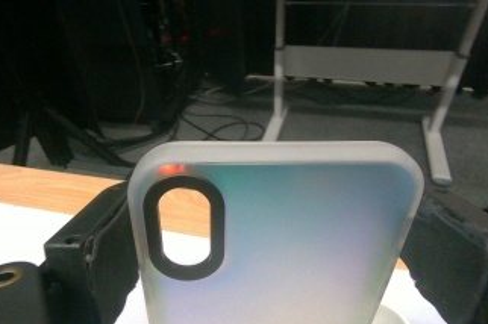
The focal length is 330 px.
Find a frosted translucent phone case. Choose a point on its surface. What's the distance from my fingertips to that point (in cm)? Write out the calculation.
Where the fingertips would meet: pixel (263, 200), depth ~ 11.2 cm
Frosted translucent phone case: pixel (281, 250), depth ~ 8.1 cm
Forward = object depth - fingertip depth = 8.1 - 11.2 = -3.1 cm
Right of the fingertips ~ 0.2 cm
Down from the fingertips ~ 1.1 cm
Straight-line distance = sqrt(forward**2 + right**2 + down**2) = sqrt((-3.1)**2 + 0.2**2 + 1.1**2) = 3.3 cm
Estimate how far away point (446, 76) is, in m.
1.405
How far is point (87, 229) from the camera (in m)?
0.068
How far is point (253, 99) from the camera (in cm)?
197.4
